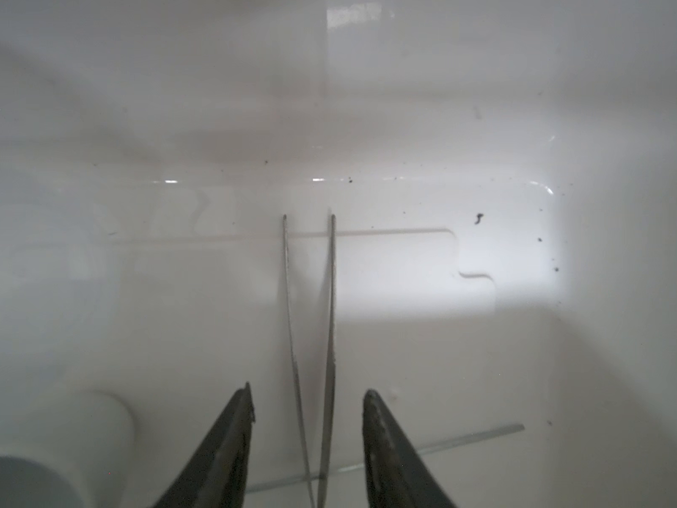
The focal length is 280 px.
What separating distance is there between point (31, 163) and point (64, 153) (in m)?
0.011

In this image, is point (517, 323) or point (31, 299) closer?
point (31, 299)

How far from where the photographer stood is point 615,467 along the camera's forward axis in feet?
0.443

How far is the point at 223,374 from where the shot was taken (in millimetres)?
110

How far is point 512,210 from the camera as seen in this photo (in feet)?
0.448

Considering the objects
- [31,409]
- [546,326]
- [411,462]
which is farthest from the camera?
[546,326]

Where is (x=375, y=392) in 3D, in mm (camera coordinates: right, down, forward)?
(14, 51, 116)

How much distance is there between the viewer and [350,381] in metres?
0.125

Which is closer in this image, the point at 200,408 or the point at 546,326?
the point at 200,408

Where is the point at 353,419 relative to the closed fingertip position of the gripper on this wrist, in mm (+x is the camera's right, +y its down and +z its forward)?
(17, 19, 32)

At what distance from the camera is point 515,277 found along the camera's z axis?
0.465 feet

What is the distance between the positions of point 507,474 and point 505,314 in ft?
0.248

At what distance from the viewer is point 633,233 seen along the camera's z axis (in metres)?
0.120

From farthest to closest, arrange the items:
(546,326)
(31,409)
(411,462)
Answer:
(546,326) > (31,409) > (411,462)

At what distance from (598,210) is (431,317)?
0.255ft

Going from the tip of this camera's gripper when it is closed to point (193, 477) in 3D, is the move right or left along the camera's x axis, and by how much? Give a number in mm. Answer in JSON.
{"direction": "left", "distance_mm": 19}

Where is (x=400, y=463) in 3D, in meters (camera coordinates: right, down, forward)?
(0.014, 0.047, 0.072)

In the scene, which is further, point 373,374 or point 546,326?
point 546,326

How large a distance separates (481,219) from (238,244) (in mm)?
105

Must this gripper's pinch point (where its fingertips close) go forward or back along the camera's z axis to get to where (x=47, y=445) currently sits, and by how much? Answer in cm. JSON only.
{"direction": "back", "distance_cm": 2.4}

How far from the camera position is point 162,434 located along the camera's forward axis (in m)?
0.105

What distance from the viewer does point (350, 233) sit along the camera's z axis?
4.63 inches

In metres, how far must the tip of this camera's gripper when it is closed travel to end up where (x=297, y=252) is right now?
0.052

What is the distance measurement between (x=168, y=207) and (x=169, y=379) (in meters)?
0.062

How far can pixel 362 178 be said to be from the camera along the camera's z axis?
0.115 m

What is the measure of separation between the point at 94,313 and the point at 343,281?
9.4cm

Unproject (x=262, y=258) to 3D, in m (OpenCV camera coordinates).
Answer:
(-0.030, 0.002, 0.109)
